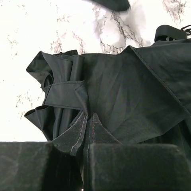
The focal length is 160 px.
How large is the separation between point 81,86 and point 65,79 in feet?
0.09

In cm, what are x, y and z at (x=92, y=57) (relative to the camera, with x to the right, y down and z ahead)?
(-0.3, -5.0, 20.7)

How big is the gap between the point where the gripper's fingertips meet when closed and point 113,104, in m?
0.04

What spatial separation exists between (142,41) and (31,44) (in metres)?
0.28

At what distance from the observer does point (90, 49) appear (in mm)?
340

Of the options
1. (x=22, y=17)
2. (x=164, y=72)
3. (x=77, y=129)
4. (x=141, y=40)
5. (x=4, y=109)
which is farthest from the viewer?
(x=22, y=17)

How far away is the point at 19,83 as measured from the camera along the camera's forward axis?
37.5cm

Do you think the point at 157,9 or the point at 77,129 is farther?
the point at 157,9

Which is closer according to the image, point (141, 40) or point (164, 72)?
point (164, 72)

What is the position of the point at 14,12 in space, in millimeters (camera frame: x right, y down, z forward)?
(-243, -247, 464)

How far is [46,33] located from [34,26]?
5.1cm

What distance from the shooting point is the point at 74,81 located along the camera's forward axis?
0.18 metres

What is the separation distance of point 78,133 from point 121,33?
0.945ft

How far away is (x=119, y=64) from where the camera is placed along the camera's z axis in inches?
7.63

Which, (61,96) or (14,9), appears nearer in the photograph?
(61,96)

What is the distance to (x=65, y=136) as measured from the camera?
88 millimetres

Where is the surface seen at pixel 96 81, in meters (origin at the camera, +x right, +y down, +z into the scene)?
(0.002, -0.017, 0.193)

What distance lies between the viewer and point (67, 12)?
395 millimetres

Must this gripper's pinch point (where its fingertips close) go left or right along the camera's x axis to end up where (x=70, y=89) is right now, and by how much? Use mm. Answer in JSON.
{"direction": "left", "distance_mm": 22}

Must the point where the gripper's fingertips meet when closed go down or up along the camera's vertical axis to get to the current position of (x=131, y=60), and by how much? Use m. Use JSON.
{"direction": "up", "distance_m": 0.063}

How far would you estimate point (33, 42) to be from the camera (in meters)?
0.40

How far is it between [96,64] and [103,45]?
14.6cm

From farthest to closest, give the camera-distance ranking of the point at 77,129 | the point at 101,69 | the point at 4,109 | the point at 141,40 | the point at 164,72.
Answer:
the point at 4,109 > the point at 141,40 > the point at 101,69 > the point at 164,72 > the point at 77,129

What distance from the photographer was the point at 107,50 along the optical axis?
1.072ft

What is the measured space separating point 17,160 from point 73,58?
0.17 meters

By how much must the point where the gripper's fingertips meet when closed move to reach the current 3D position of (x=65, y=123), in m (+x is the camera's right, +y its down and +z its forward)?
(-0.031, 0.012, 0.036)

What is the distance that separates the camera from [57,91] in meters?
0.19
